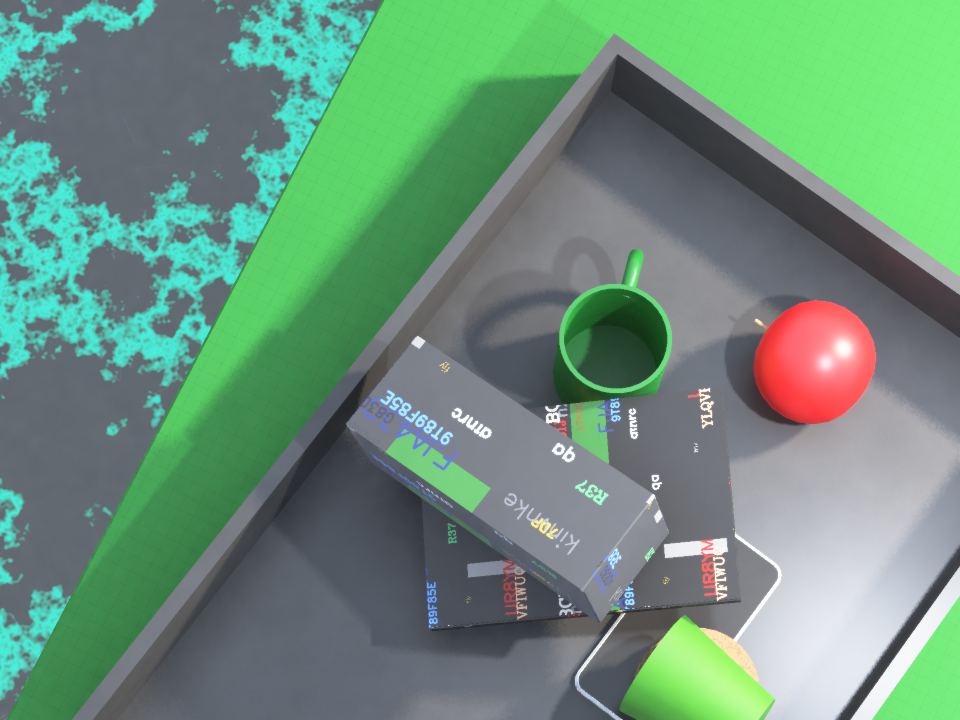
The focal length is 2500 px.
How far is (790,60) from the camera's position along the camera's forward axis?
1.75m

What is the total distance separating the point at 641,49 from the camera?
1.75m

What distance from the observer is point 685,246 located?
5.630 ft

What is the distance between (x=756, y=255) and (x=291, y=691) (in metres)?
0.43

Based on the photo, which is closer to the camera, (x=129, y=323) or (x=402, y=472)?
(x=402, y=472)

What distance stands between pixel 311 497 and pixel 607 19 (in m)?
0.40

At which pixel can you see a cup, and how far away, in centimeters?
(694,682), 154.6 centimeters

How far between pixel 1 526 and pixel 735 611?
3.589 feet

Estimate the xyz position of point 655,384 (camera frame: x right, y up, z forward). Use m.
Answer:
(0.114, -0.016, 1.622)

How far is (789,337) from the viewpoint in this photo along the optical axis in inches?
63.93

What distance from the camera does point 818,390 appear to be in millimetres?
1618

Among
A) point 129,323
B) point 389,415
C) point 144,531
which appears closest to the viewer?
point 389,415

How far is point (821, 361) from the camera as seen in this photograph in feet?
5.29

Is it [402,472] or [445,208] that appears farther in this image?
[445,208]

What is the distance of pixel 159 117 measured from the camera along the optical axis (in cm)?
263.3

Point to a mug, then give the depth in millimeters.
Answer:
(612, 342), 1695 millimeters

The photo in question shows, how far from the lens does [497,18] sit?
175.8 cm

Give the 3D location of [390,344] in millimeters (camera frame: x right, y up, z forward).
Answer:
(-58, 10, 1628)

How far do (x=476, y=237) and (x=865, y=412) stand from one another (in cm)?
29.0
